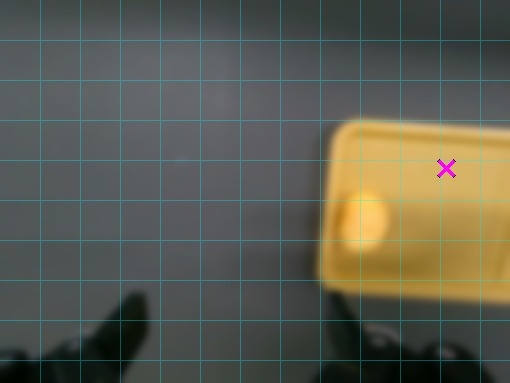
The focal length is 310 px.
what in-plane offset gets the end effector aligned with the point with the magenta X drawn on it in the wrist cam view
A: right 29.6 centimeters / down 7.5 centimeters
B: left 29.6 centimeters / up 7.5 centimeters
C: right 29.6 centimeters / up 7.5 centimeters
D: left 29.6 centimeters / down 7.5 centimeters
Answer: C
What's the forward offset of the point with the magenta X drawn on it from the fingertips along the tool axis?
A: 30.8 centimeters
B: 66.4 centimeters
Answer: A
